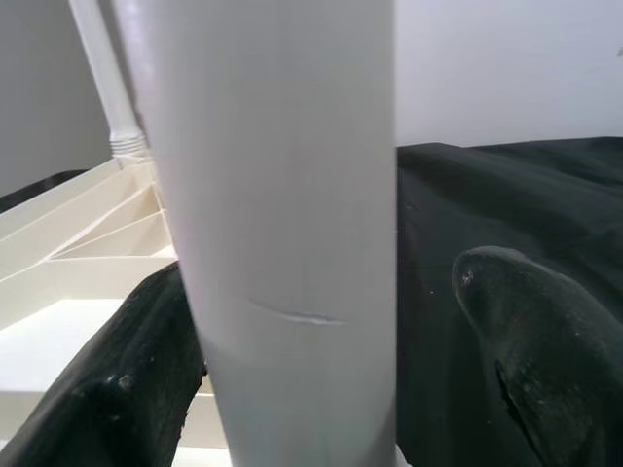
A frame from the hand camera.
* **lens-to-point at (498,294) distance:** 79 mm
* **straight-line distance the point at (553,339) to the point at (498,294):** 15 mm
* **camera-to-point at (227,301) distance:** 62 mm
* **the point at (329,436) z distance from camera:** 69 mm
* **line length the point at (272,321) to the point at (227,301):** 8 mm
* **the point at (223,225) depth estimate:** 58 mm
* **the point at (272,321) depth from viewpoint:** 61 mm
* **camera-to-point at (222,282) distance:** 61 mm
